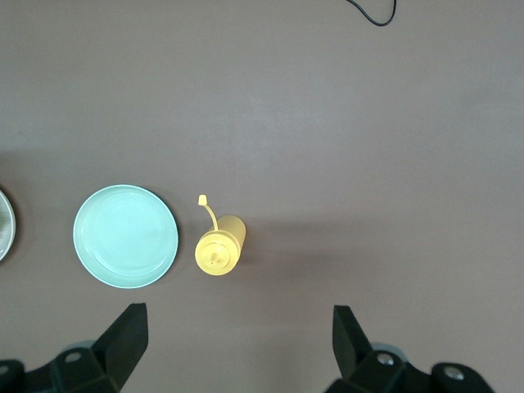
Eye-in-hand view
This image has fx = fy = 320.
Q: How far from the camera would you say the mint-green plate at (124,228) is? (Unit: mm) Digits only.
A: 603
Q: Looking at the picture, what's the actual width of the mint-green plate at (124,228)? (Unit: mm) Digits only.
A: 198
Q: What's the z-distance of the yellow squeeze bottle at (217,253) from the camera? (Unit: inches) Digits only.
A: 17.1
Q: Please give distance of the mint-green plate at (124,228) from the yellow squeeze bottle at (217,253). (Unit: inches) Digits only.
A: 10.4
